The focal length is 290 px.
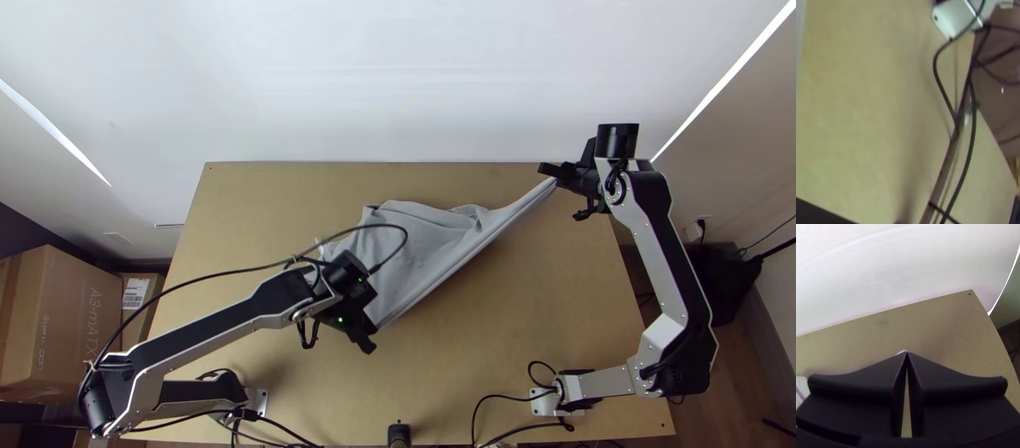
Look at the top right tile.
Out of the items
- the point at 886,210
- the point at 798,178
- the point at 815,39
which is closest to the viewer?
the point at 798,178

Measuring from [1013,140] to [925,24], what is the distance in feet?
2.266

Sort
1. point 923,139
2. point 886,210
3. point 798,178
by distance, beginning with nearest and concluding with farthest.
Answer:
1. point 798,178
2. point 886,210
3. point 923,139

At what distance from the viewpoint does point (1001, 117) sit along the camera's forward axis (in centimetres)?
90.9

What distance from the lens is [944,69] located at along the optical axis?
41.6cm

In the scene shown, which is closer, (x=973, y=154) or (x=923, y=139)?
(x=923, y=139)

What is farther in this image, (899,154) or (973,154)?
(973,154)

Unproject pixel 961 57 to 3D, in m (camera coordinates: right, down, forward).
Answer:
(0.091, -0.083, 0.464)

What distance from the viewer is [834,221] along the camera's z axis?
6.7cm

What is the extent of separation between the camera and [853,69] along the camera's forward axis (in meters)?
0.287

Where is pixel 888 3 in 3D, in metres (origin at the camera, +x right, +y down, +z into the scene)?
(-0.016, -0.134, 0.353)

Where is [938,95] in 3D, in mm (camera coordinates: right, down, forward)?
(42, -21, 391)

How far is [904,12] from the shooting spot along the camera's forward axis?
0.373 metres

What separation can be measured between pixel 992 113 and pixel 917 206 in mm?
649

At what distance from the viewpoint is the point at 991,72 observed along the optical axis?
2.669 feet

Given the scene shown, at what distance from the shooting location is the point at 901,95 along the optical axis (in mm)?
333

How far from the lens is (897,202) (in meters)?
0.306

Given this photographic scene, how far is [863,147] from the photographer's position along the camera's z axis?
27.9 cm

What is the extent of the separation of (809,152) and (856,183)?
0.058 metres

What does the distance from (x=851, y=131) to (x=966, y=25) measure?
0.257m

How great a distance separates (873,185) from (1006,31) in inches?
23.85

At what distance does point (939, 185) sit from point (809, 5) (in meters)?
0.259
